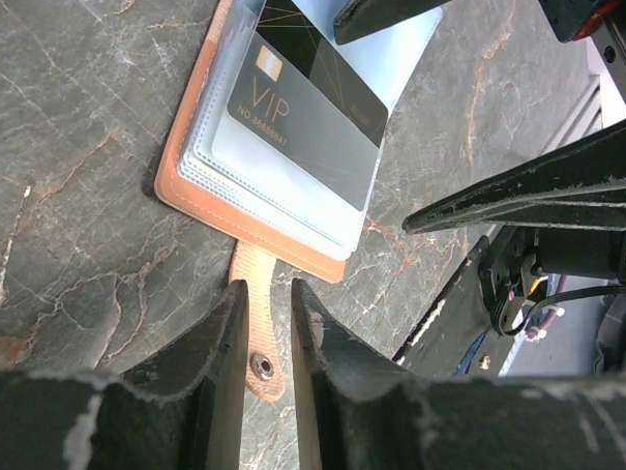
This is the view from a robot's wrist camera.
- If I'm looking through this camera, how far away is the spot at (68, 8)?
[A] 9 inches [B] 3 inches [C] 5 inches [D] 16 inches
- C
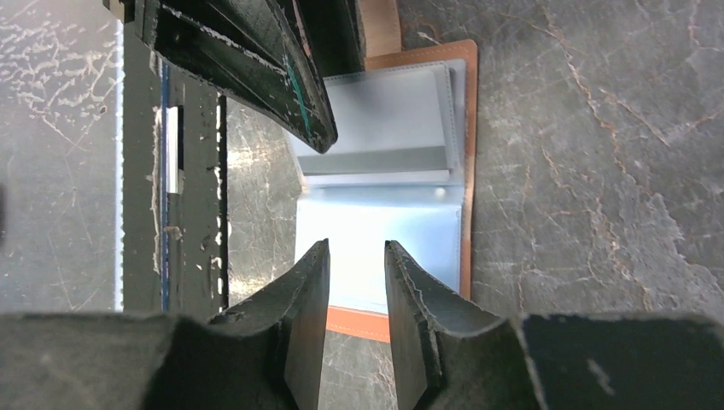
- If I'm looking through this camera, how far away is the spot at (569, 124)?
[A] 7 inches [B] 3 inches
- A
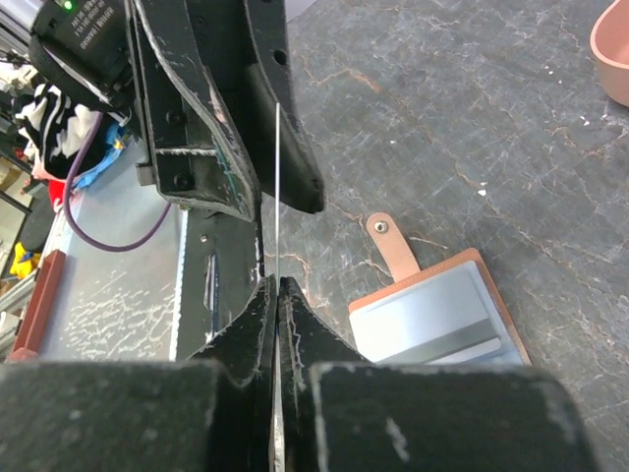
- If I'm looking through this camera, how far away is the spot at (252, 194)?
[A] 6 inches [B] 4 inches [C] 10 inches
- A
